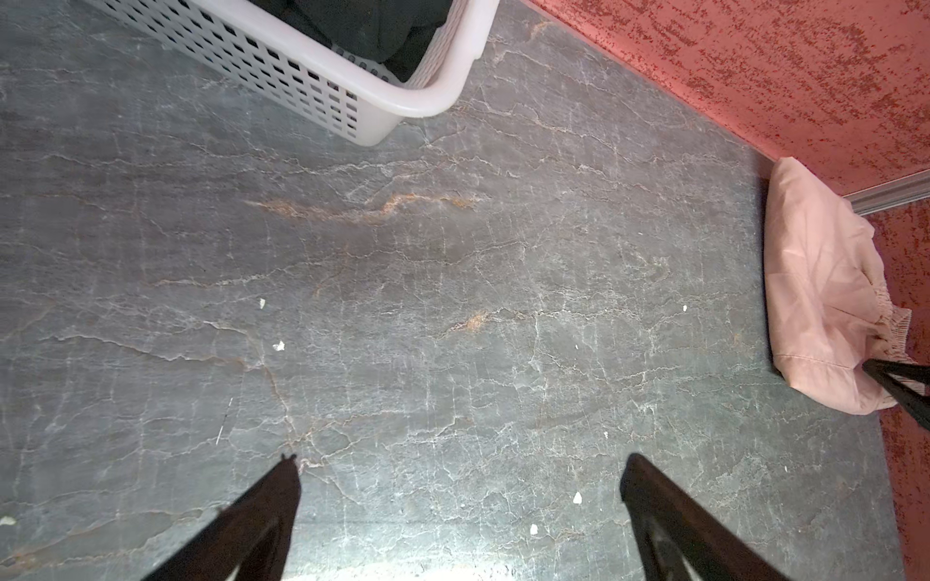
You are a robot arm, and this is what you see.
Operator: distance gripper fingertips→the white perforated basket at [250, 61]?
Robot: The white perforated basket is located 23.6 centimetres from the end effector's fingertips.
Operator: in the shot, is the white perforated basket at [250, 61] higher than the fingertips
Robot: Yes.
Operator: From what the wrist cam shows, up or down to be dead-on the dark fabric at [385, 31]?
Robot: As shown by the wrist cam, the gripper reaches the dark fabric at [385, 31] in aim by moving up.
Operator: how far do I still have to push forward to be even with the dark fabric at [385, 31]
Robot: Moving straight along its axis, the tool tip reaches the level of the dark fabric at [385, 31] after 20.6 centimetres.
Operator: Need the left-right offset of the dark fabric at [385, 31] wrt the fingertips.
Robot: The lateral shift required before the jaws line up with the dark fabric at [385, 31] is 4.7 centimetres left.
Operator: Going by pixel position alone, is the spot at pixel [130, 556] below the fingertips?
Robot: Yes.
